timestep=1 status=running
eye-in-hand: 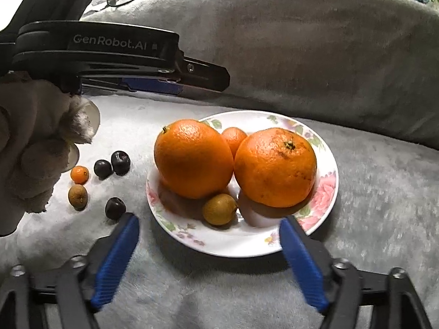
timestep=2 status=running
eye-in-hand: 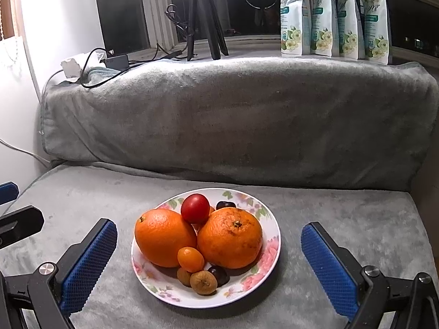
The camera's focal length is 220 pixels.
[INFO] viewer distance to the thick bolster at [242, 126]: 32 cm
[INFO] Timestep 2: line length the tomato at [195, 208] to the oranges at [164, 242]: 5 cm
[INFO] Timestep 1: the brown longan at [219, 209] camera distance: 18 cm
